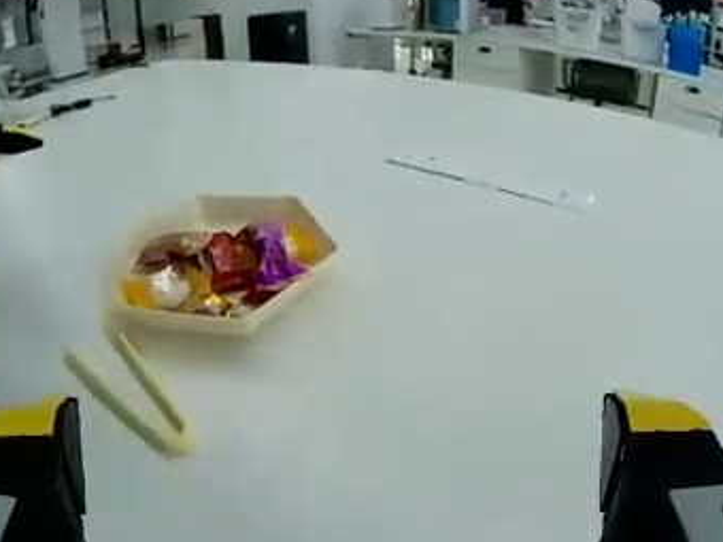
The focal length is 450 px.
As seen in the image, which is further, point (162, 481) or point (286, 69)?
point (286, 69)

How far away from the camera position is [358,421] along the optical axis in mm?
277

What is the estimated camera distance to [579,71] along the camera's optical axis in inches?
111.03

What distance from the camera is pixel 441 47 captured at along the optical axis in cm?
338.6

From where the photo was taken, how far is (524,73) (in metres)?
2.268

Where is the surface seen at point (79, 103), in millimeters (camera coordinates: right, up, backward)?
(-843, 476, -1081)

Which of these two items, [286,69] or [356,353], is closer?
[356,353]

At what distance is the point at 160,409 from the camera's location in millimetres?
278

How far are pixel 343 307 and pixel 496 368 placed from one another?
0.442ft

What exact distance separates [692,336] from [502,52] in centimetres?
228.7

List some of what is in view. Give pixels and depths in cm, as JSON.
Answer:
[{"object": "tray", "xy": [490, 183], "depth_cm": 57.0}]

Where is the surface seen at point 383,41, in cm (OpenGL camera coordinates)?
(19.2, 182.0, -325.1)

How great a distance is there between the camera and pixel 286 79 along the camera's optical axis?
46.97 inches

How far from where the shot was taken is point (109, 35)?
5.012 meters

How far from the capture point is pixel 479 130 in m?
0.764

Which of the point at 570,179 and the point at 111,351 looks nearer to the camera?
the point at 111,351

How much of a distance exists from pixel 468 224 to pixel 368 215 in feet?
0.369

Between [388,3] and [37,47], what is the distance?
500.3 centimetres
